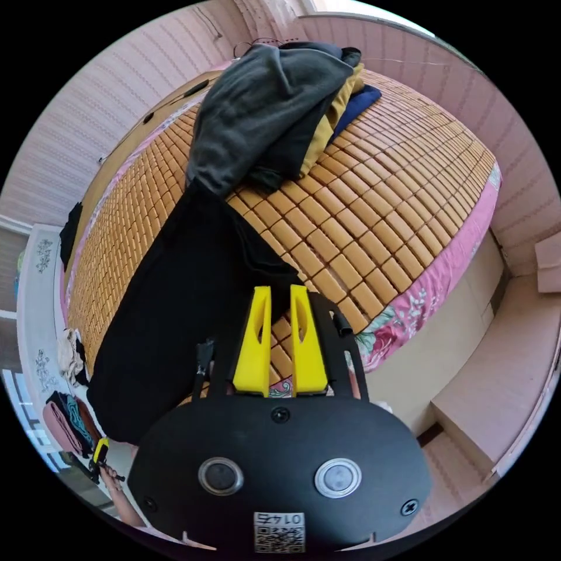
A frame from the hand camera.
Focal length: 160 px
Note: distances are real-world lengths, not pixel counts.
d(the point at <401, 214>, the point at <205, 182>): 10.8 inches
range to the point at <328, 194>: 7.4 inches
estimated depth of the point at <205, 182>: 8.0 inches
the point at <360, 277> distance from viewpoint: 6.8 inches
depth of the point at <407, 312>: 6.3 inches
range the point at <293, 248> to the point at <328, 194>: 3.4 inches
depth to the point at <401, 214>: 6.4 inches
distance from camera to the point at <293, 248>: 7.5 inches
